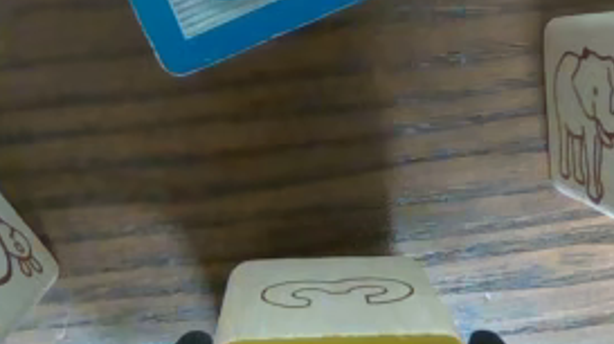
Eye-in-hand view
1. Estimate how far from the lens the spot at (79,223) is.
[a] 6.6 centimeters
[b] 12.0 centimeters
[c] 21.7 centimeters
b
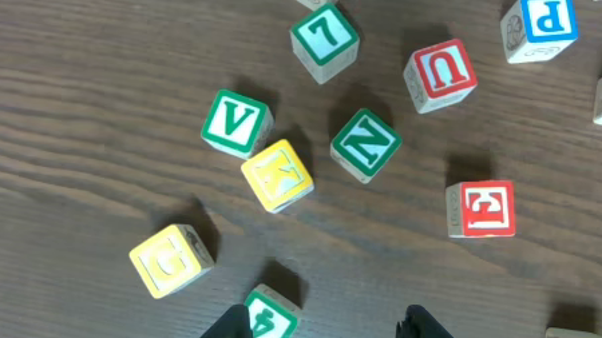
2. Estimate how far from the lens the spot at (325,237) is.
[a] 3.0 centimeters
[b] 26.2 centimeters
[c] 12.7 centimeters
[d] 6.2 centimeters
b
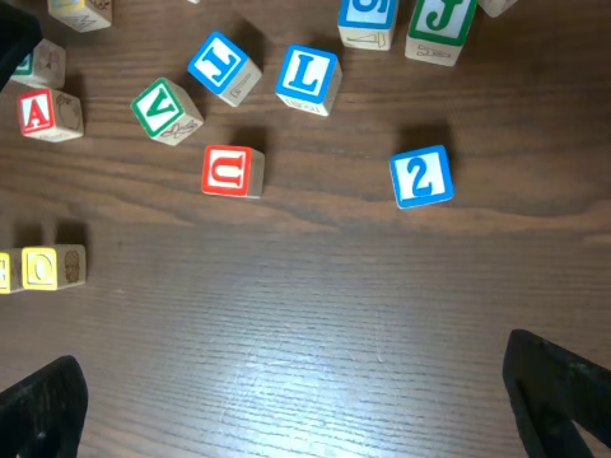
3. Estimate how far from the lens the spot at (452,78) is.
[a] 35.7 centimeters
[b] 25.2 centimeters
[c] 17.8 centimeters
b
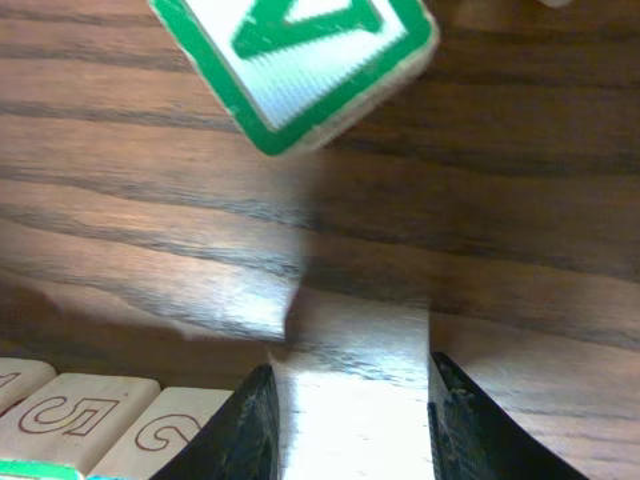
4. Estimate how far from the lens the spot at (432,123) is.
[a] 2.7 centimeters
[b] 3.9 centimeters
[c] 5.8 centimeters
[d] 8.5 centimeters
d
